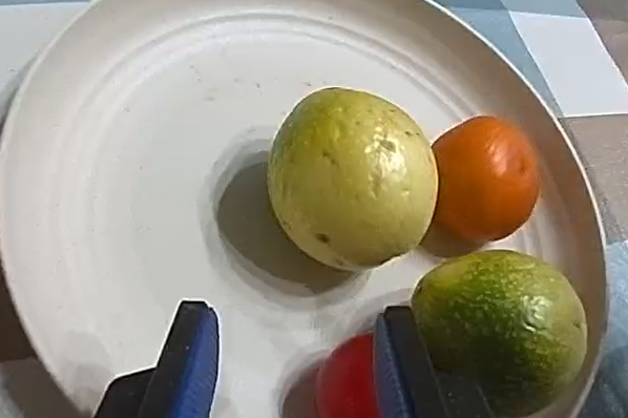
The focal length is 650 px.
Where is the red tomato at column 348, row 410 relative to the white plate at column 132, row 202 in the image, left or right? right
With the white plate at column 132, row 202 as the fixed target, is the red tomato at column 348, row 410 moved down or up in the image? up
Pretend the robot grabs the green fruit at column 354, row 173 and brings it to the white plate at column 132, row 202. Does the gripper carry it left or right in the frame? left
